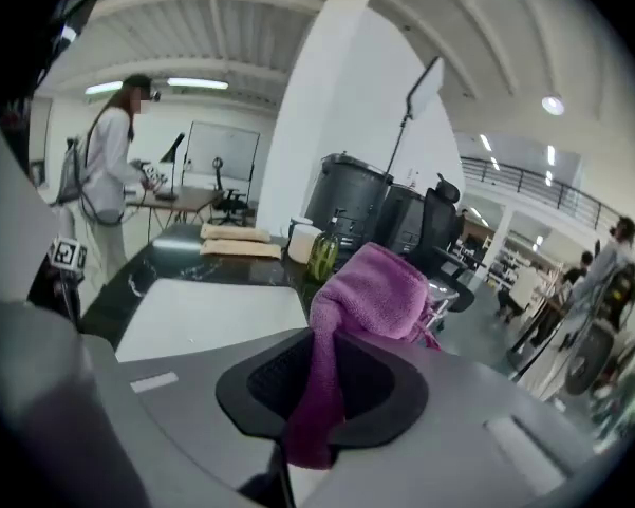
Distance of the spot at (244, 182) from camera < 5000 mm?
Yep
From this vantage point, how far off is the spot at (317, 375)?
9.3 cm
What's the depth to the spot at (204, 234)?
41.5 cm
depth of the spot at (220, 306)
26.0 cm
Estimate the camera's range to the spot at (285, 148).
73.1 cm
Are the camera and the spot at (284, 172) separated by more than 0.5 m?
Yep
